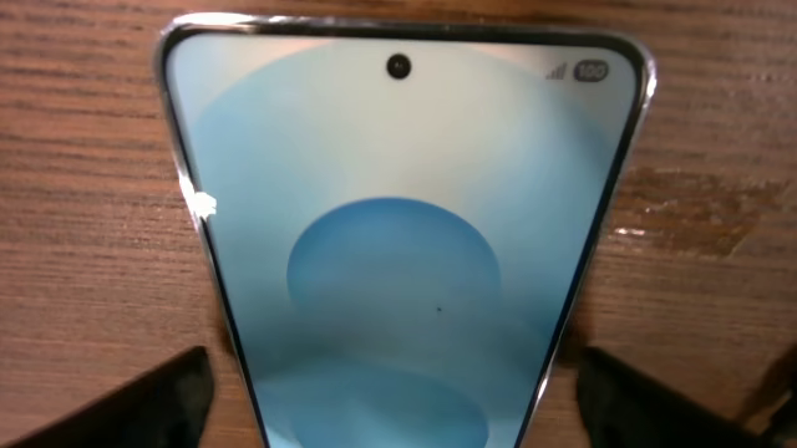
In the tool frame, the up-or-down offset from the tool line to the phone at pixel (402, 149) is 2.1in up.
